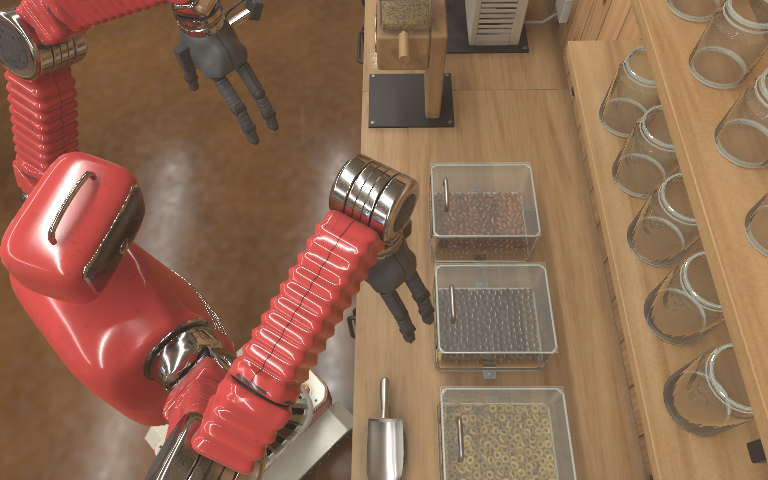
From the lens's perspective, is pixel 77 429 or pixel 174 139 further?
pixel 174 139

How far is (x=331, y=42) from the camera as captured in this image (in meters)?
3.002

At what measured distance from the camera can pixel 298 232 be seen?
2.457m

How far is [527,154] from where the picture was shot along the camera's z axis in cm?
156.9

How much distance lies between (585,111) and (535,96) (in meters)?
0.657

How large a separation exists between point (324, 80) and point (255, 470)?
2530 mm

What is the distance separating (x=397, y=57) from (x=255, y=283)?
1242 millimetres

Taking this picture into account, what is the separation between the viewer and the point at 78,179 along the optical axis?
761mm

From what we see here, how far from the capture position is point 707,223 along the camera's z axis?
0.629 m

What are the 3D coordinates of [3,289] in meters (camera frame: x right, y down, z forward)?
(-1.543, 0.201, 2.354)

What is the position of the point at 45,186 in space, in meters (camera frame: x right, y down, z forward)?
(-0.437, -0.069, 0.749)

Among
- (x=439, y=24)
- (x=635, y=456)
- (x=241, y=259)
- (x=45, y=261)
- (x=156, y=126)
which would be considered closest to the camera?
(x=45, y=261)

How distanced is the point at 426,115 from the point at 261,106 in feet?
2.812

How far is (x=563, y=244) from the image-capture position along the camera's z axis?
143.4 cm

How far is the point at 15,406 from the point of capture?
2124 millimetres

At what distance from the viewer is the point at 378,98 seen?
166.5 centimetres

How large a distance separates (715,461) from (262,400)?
1.977 feet

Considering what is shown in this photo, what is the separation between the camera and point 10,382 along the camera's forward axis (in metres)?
2.168

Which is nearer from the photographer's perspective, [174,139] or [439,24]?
[439,24]

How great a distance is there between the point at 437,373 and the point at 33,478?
1.600 m

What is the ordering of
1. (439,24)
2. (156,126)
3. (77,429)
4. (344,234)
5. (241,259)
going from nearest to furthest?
(344,234)
(439,24)
(77,429)
(241,259)
(156,126)

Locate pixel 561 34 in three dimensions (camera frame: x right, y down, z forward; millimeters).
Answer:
(536, -621, 1754)
